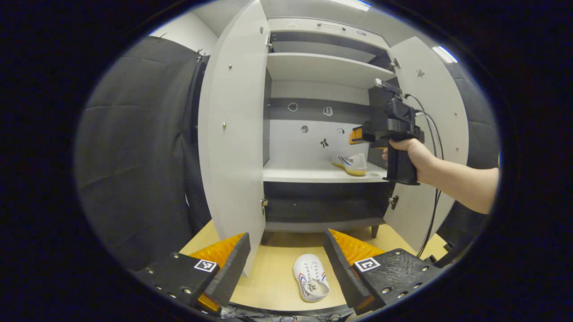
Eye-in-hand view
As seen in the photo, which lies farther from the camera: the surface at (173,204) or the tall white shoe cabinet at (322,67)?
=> The surface at (173,204)
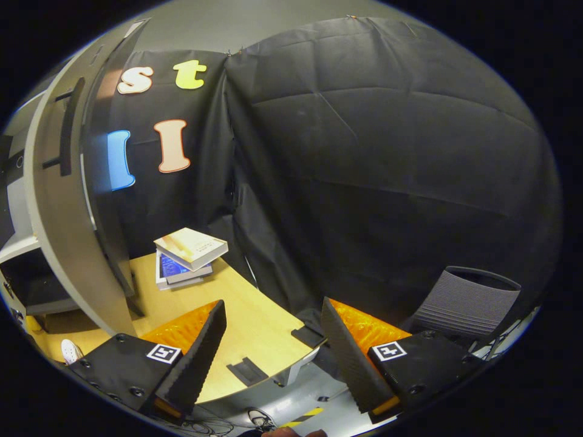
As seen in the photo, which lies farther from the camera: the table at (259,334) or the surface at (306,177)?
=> The surface at (306,177)
